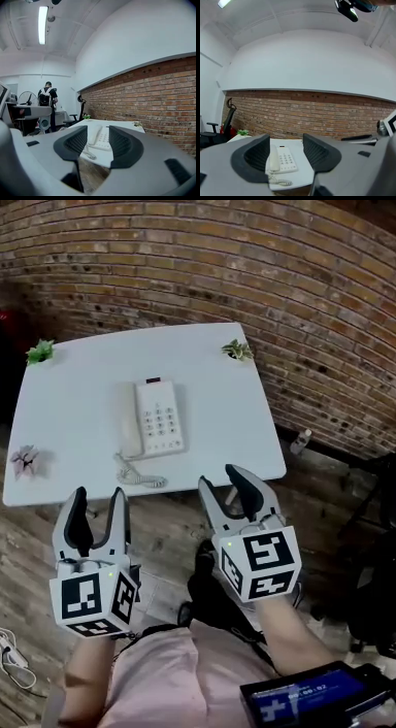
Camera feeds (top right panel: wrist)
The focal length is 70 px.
Is the telephone at [284, 160] more remote from the camera than point [294, 96]?
(A) No (B) Yes
Answer:
A
How far does point [312, 66] lie from the point of view of this shot?
(A) 96.7 cm (B) 54.8 cm
Answer:
A
Which one is more in the foreground, point [236, 116] or point [276, 41]?
(A) point [236, 116] (B) point [276, 41]
Answer:
A
Which of point [250, 111] and point [312, 142] is at the front, depth-wise?
(A) point [250, 111] (B) point [312, 142]
Answer:
B
I need the actual distance from the telephone at [284, 160] to point [250, 111], not the on-screen one.
(A) 109.7 cm (B) 155.5 cm
Answer:
A
Point [236, 116] is how far from point [312, 66]?
(A) 119.3 cm (B) 175.2 cm (C) 81.3 cm
Answer:
B
Please compute the straight-line distance between point [298, 65] and point [312, 142].
(A) 107.4 cm (B) 204.2 cm (C) 388.3 cm (D) 56.5 cm
Answer:
A
Give the depth of point [298, 65] relative to the camera.
(A) 99.5 cm (B) 18.0 cm (C) 31.8 cm (D) 56.3 cm
Answer:
A
